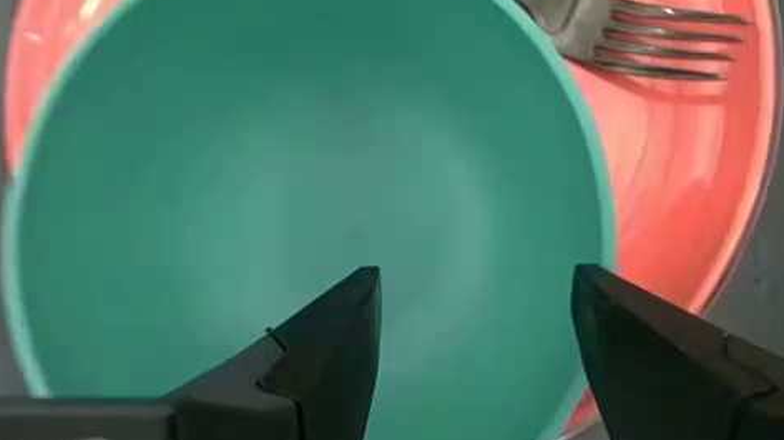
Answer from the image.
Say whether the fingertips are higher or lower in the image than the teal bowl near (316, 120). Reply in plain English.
The fingertips are lower in the image.

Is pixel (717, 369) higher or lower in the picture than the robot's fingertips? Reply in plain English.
Pixel (717, 369) is lower in the picture.

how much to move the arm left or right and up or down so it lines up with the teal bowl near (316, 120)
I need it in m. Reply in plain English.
The alignment correction needed for the teal bowl in the gripper's own frame is 0.046 meters left and 0.016 meters up.

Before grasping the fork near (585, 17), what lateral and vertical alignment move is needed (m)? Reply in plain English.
Lining the jaws up with the fork near (585, 17) requires a translation of 0.043 meters right and 0.048 meters up.

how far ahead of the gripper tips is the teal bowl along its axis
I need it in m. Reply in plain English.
The axial distance from the jaws to the teal bowl is 0.079 meters.

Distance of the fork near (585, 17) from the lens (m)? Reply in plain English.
The camera is separated from the fork near (585, 17) by 0.180 meters.

